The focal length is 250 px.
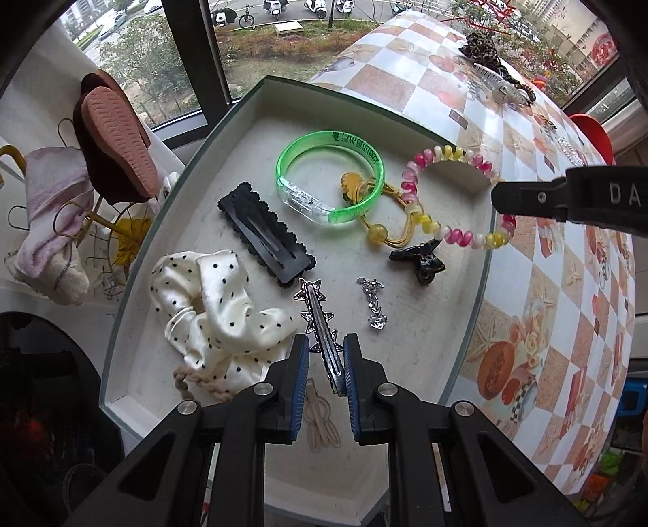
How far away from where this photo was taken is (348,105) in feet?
0.529

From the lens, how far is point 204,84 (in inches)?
17.51

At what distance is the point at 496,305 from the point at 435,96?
23.5 cm

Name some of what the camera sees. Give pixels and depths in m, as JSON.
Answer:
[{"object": "box", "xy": [134, 284], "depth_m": 0.127}, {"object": "star hair clip", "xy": [318, 320], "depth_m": 0.133}]

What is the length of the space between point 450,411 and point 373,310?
0.333 ft

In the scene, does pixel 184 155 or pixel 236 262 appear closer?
pixel 236 262

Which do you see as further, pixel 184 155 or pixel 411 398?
pixel 184 155

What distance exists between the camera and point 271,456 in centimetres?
14.2

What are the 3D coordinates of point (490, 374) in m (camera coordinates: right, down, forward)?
(0.141, 0.083, 0.169)

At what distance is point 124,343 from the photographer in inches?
5.07

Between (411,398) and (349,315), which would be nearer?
(411,398)

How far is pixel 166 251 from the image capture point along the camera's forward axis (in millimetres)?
151

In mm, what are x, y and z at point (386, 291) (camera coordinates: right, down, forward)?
(40, 10, 166)

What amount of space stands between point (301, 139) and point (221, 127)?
0.198 feet

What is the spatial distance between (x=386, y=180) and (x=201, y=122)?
0.723 meters

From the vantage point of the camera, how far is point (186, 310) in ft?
0.429

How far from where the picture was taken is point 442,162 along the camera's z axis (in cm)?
17.5

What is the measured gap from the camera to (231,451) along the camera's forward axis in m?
0.047
